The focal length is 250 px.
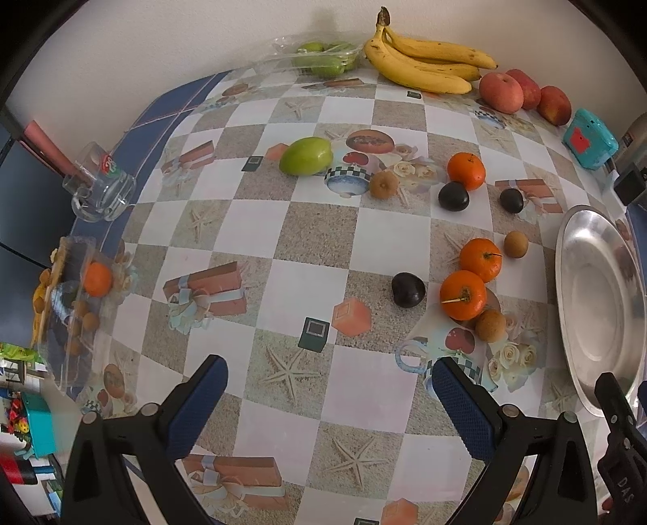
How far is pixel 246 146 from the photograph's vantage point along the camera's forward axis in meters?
0.263

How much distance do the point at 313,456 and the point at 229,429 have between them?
0.076 meters

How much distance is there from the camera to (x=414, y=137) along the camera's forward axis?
9.35 inches

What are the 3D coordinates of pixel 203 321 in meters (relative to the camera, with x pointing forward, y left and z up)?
(0.207, 0.114, -0.034)

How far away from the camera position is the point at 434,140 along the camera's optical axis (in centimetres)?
23.3

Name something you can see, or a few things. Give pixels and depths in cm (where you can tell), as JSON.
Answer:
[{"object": "green mango", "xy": [306, 156], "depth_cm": 20.9}, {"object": "glass mug", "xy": [101, 188]}]

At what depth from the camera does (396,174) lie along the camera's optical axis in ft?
0.743

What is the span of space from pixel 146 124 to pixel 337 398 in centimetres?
63.0

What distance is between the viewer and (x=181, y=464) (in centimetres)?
16.6

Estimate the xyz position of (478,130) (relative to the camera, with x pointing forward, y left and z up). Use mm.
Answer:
(232, -196, 201)

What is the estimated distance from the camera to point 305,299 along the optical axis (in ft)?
0.659

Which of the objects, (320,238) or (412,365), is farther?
(320,238)

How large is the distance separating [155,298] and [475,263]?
306 mm

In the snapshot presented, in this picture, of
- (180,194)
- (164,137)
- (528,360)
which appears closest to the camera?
(528,360)

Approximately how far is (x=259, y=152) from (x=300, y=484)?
1.127 ft

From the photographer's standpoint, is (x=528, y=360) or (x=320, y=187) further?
(x=320, y=187)

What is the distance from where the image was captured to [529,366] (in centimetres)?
15.8

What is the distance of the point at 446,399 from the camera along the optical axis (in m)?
0.091
